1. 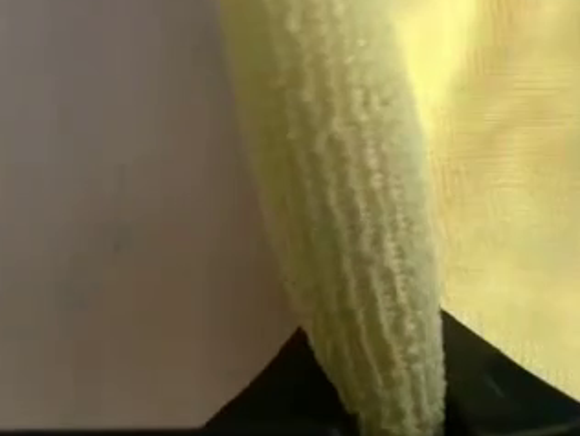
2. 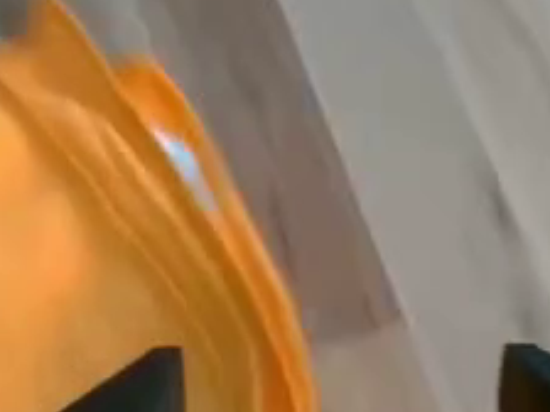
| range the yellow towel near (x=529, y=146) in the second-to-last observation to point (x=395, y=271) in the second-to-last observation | 8.1 centimeters |
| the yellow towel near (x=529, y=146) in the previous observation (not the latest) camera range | 14.0 centimeters |
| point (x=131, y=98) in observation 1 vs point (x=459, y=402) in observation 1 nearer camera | Point (x=459, y=402) in observation 1 |
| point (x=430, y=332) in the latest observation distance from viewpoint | 22.0 centimeters |
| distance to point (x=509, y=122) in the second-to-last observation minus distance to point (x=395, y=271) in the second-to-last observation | 6.3 centimeters |
